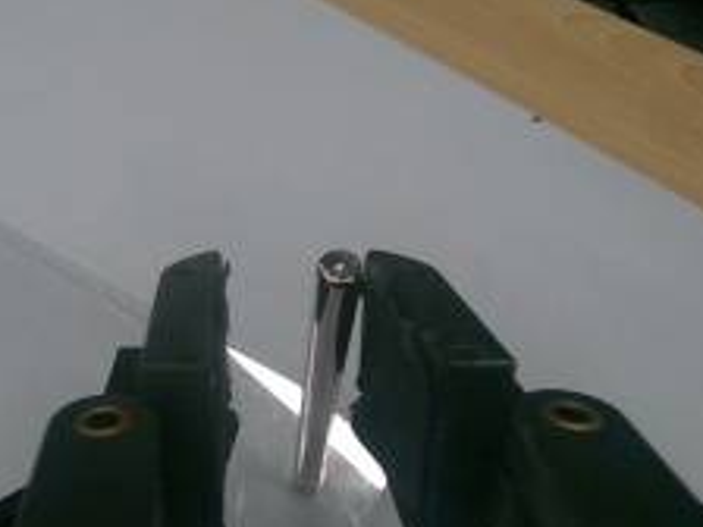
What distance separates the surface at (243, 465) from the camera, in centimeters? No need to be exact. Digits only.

14

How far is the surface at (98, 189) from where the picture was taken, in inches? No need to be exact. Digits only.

7

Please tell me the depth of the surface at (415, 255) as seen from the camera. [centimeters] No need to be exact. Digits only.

18

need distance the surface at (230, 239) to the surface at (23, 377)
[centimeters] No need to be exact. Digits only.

6

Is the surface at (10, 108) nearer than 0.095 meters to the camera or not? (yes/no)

No

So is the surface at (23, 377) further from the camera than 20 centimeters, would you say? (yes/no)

No

